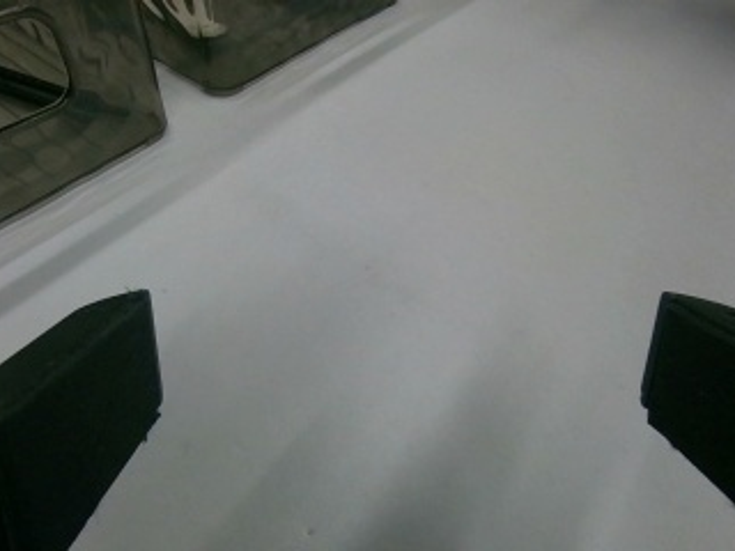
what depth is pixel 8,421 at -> roughly 2.1 inches
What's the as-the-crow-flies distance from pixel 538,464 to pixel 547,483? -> roughly 0.2 inches
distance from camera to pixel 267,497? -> roughly 4.9 inches
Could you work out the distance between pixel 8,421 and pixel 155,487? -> roughly 3.1 inches
